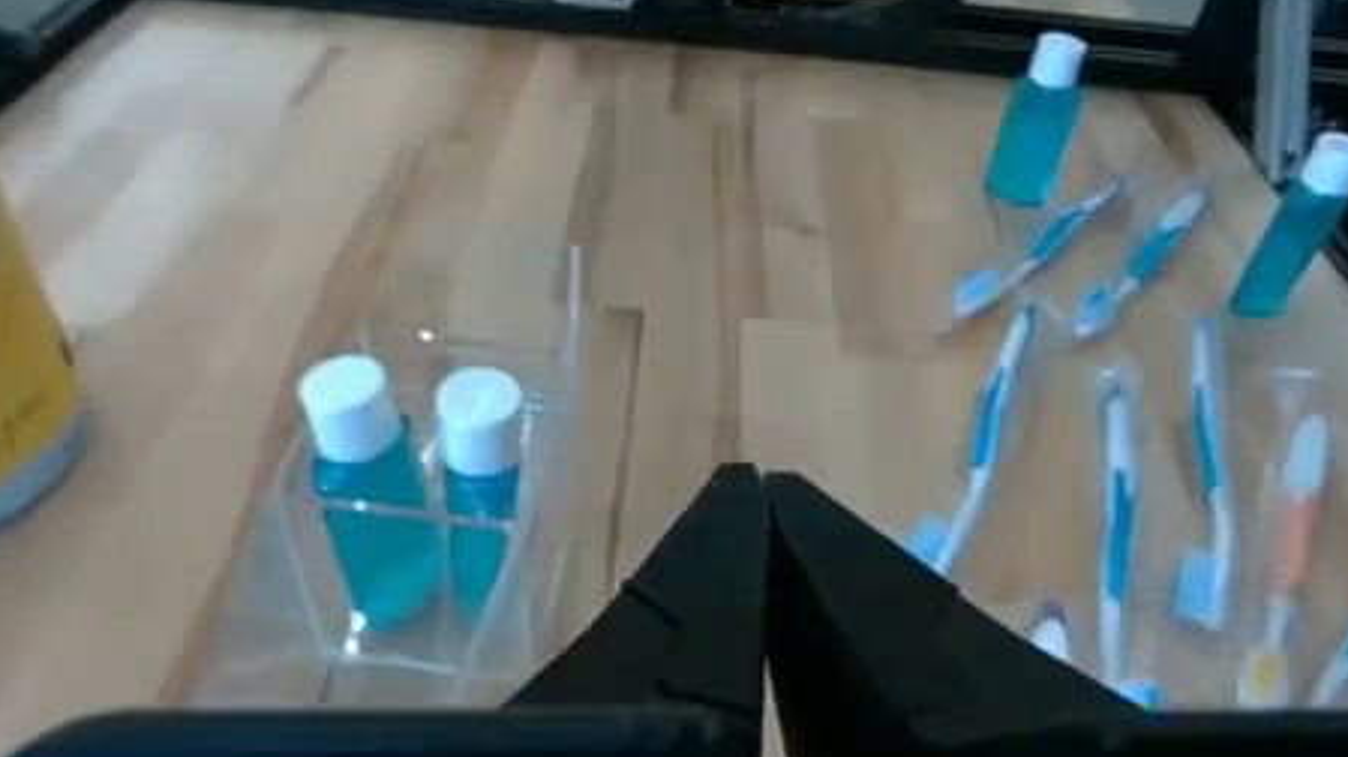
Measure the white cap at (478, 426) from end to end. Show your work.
True size ~ 2.9 cm
Edge pixels: (478, 367), (478, 476)
Size in the image = 476 - 367 = 109 px
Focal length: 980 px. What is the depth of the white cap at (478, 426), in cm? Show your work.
Depth = focal length * true size / size in the image = 980 * 2.9 / 109 = 26.1 cm
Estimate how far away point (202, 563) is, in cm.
32.4
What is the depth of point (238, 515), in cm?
33.9
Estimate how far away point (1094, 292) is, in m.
0.45
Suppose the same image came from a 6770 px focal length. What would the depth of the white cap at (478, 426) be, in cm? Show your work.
Depth = focal length * true size / size in the image = 6770 * 2.9 / 109 = 180.1 cm
